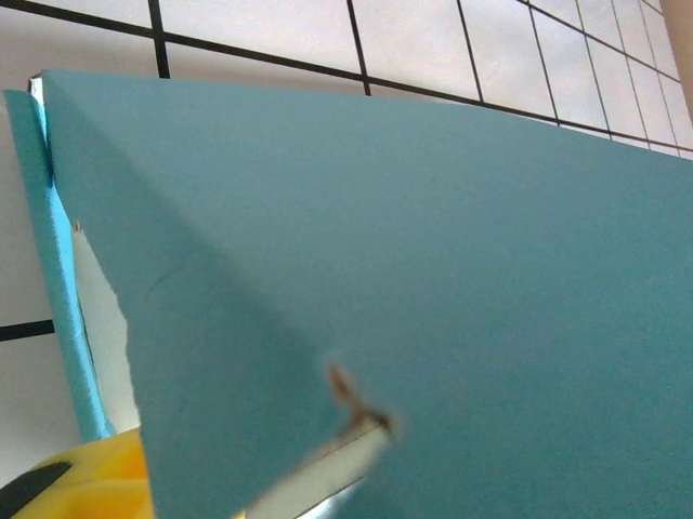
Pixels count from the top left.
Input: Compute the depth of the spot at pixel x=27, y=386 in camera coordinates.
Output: 11.6 centimeters
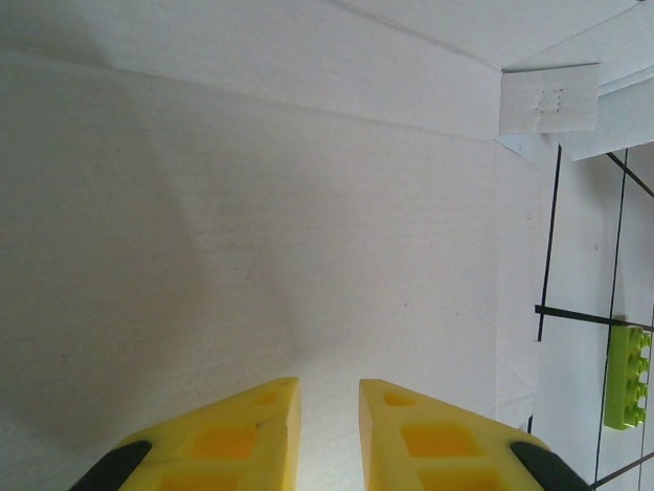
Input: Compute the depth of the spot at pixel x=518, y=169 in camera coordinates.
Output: 18.0 centimeters
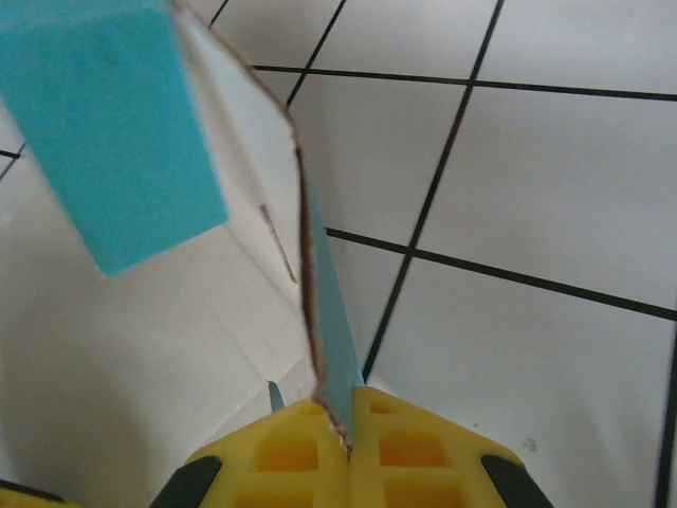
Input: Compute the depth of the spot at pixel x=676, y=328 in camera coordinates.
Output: 14.3 centimeters
